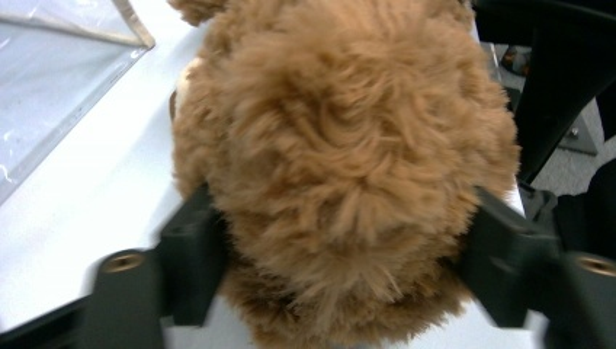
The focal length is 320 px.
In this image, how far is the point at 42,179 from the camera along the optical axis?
0.18m

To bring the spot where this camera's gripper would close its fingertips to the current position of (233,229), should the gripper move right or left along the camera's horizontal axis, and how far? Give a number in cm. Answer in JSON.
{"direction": "left", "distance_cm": 2.9}

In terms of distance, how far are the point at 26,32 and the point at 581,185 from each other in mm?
1406

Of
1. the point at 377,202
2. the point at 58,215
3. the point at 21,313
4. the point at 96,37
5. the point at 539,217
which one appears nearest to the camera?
the point at 377,202

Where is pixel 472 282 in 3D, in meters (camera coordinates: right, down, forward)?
(0.042, 0.028, 0.080)

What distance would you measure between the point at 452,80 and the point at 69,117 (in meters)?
0.24

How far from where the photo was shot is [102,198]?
18.0 cm

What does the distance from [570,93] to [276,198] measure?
0.45 m

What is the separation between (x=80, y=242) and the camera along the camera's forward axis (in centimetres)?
16.4

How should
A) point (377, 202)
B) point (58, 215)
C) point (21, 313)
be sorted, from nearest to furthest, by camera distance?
point (377, 202) → point (21, 313) → point (58, 215)

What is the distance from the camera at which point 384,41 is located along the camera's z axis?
0.07 metres

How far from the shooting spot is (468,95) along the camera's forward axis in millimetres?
78

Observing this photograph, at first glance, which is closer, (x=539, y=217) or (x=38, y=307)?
(x=38, y=307)

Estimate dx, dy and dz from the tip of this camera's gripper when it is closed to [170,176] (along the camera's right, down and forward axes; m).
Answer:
(-0.094, -0.005, 0.079)

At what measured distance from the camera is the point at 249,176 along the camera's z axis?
0.07 metres

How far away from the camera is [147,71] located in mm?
247

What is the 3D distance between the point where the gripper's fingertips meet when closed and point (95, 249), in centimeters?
13.5

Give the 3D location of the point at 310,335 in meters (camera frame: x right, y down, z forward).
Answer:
(0.001, 0.043, 0.083)

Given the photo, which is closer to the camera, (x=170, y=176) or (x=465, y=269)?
(x=465, y=269)

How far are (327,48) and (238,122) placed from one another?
2.4 centimetres

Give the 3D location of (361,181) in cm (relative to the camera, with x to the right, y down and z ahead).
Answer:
(1.1, 0.1, 6.4)

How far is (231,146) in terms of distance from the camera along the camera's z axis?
0.07 metres

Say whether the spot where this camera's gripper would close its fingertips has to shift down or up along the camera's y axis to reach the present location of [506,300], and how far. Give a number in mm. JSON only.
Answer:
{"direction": "down", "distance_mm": 22}

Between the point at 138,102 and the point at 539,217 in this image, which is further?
the point at 539,217

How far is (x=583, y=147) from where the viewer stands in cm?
112.3

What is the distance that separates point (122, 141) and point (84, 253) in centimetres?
7.7
